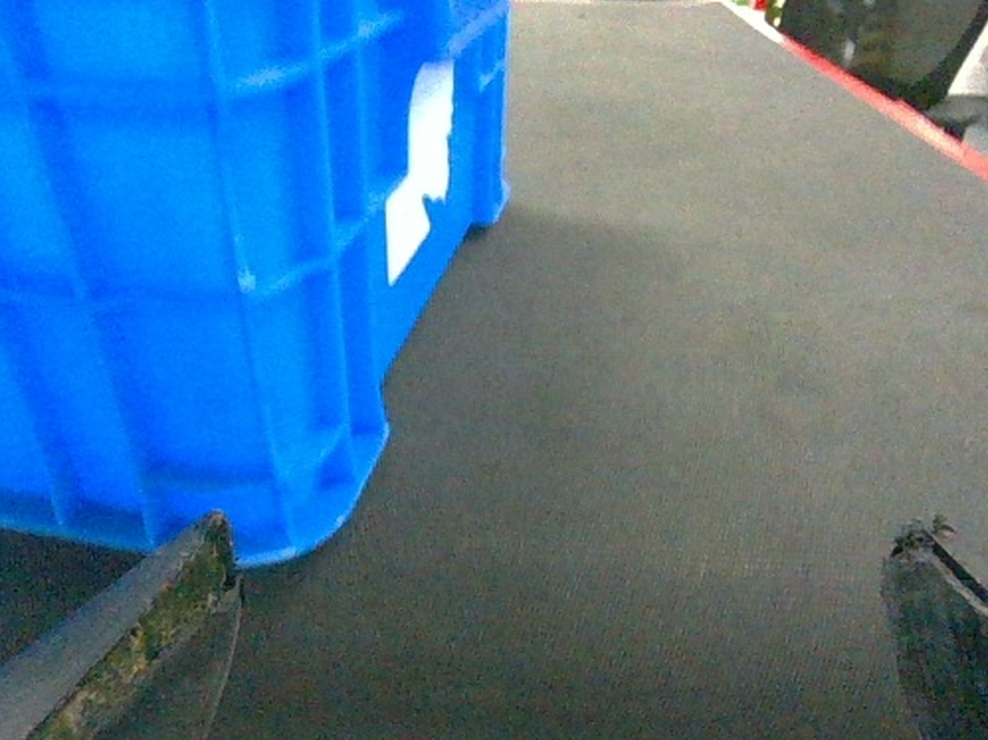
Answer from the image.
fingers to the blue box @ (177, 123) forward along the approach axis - 9.3 centimeters
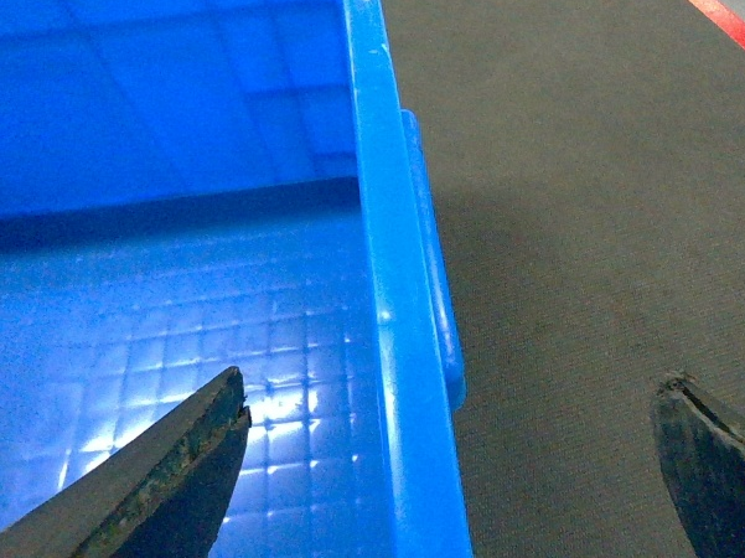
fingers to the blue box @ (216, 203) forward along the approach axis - 25.0 centimeters
